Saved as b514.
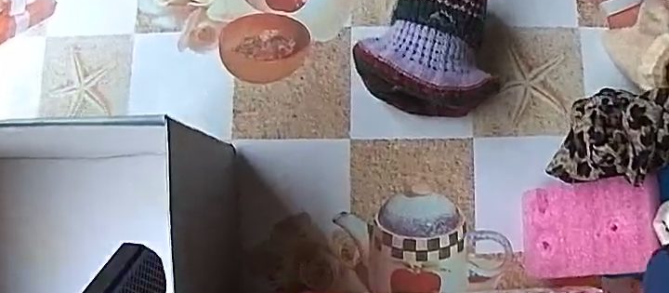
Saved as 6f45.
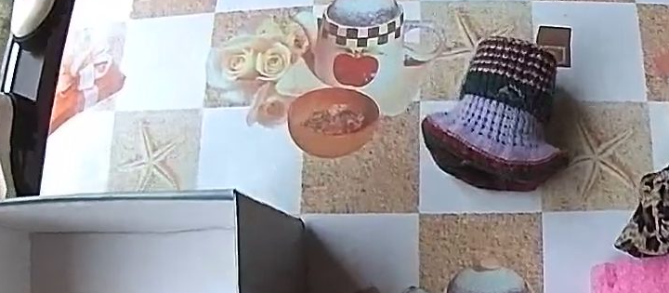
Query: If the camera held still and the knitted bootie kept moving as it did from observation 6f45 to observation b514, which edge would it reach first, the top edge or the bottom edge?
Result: The top edge
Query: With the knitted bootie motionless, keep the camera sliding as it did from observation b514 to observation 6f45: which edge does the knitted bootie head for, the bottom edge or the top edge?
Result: The bottom edge
